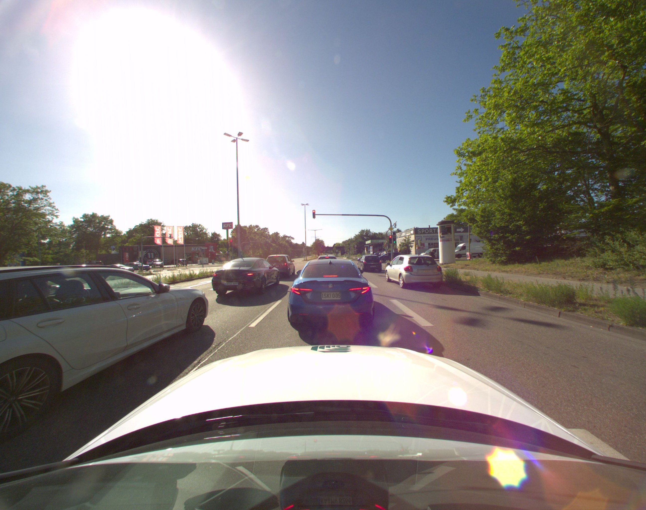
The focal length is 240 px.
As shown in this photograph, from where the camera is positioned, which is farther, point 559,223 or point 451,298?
point 559,223

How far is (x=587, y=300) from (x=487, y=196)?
15.7 metres

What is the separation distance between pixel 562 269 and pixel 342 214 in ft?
56.5

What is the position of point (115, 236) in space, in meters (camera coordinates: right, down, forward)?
(-69.95, -5.58, 79.77)

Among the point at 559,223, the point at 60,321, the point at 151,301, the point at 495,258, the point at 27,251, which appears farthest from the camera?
the point at 27,251

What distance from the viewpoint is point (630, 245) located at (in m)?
9.34

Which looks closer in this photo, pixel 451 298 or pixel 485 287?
pixel 451 298

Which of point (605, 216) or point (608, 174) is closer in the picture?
point (608, 174)

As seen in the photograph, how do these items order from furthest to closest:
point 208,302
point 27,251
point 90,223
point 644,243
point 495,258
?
point 90,223
point 27,251
point 495,258
point 644,243
point 208,302

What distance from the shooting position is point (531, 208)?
543 inches

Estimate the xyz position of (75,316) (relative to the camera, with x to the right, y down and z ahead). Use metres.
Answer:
(-2.75, 0.68, 2.63)

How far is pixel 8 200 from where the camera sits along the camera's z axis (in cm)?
2083

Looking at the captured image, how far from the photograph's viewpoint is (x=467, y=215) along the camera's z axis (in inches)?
693

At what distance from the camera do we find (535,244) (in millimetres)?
13459

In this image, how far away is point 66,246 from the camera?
75133mm

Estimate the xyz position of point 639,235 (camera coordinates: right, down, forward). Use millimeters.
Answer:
(11473, -646, 8889)

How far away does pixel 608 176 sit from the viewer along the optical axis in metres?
10.1

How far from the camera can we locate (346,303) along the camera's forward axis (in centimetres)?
459

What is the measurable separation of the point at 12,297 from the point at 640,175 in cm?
1799

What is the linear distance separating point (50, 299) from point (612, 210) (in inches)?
617

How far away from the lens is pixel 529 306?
659 cm

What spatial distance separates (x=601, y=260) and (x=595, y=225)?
1747mm

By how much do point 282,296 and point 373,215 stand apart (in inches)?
713
